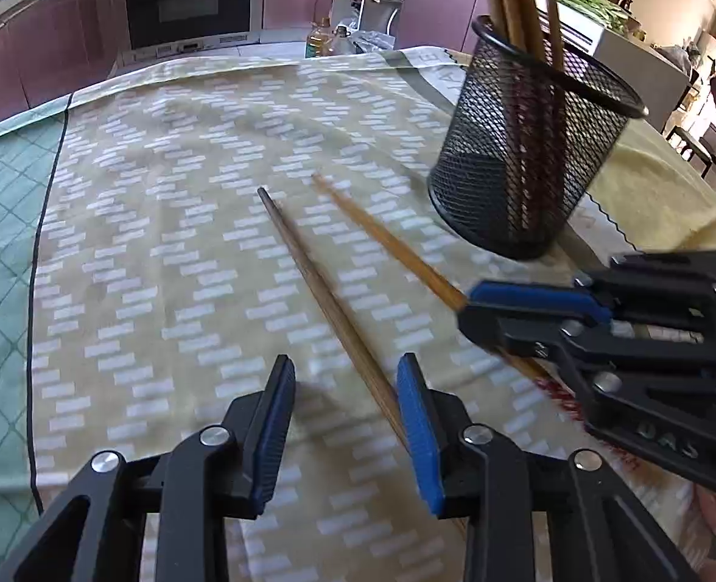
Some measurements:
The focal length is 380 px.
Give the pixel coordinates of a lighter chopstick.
column 383, row 236
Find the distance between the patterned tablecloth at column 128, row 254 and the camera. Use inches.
5.7 inches
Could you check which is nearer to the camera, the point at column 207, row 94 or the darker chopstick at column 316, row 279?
the darker chopstick at column 316, row 279
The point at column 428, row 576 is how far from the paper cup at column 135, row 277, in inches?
I'd need a view that shows the paper cup, and this one doesn't.
